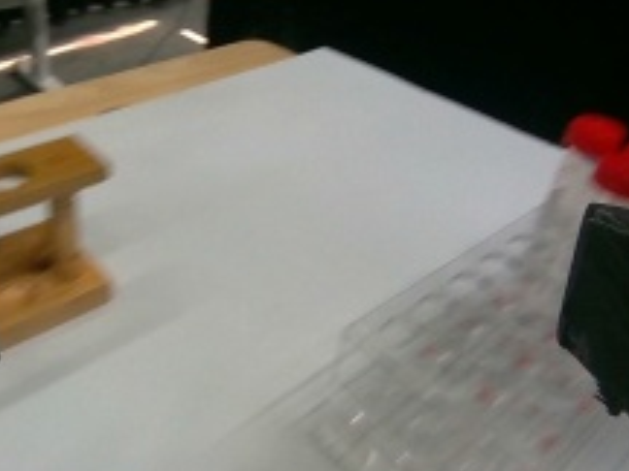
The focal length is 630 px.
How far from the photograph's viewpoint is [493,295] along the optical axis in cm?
28.3

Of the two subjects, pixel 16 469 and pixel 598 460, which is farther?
pixel 598 460

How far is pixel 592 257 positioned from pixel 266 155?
1.322 ft

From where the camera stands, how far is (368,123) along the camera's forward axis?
0.550 meters

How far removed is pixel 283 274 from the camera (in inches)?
14.77

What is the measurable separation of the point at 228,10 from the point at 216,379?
4.683ft

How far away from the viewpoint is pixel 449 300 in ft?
0.901

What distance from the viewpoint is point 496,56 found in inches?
45.91

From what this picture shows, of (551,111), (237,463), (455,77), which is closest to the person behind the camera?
(237,463)

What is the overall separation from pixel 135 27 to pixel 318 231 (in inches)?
84.33

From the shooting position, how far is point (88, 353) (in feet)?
0.990

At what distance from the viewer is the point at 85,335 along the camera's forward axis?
309 mm

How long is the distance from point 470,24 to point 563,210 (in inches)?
38.28

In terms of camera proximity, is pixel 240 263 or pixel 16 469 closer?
pixel 16 469

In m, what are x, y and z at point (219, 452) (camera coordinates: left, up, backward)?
(0.041, -0.094, -0.275)

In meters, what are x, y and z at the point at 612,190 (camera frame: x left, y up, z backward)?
(-0.118, 0.019, -0.274)

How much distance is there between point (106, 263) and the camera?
0.354 metres
